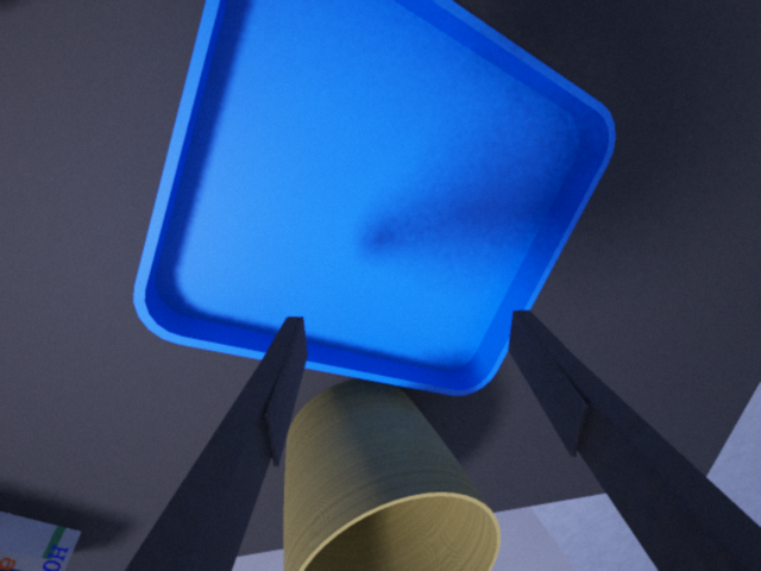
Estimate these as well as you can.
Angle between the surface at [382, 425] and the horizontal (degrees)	85 degrees
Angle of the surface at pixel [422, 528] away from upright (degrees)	5 degrees
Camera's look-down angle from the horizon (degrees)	62 degrees
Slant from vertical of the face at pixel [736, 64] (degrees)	90 degrees
